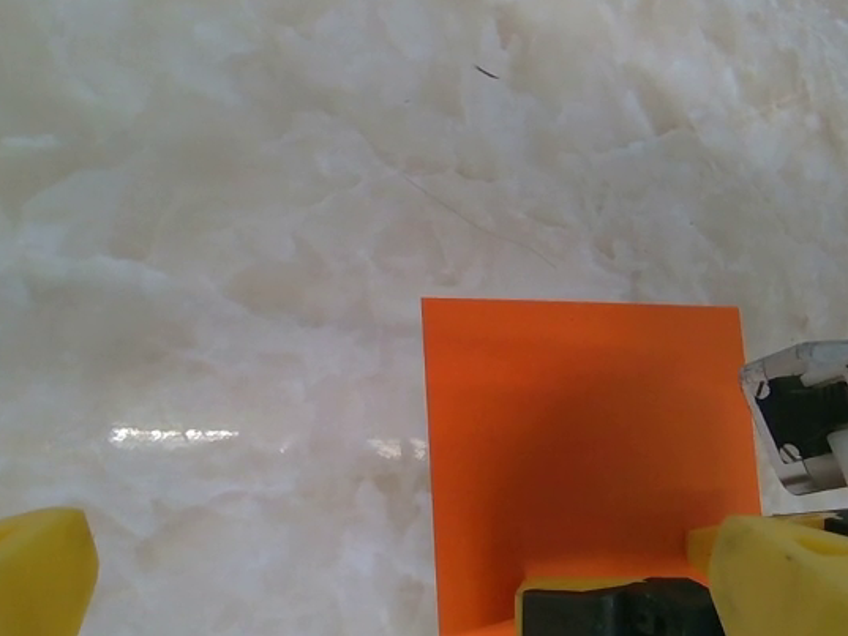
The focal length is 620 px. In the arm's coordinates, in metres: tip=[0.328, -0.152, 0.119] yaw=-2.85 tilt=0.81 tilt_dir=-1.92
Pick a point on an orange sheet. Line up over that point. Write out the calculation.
Orange sheet: pixel (592, 433)
Spot straight below the gripper: (212, 480)
Gap right in the image ≈ 0.152 m
Gap up in the image ≈ 0.014 m
Image right, in the arm's axes = (cos(yaw), sin(yaw)) = (cos(-2.85), sin(-2.85)) = (-0.958, -0.287)
Image up, in the arm's axes = (-sin(yaw), cos(yaw)) = (0.287, -0.958)
Move = gap right * image right + gap up * image up = 0.152 * (-0.958, -0.287) + 0.014 * (0.287, -0.958) = (-0.142, -0.057) m
New position = tip + move = (0.328, -0.152) + (-0.142, -0.057) = (0.186, -0.209) m
Distance to move = sqrt((-0.142)^2 + (-0.057)^2) = 0.153 m
Lined up to begin with (within 0.02 m)? 0.153 >= 0.02, so no
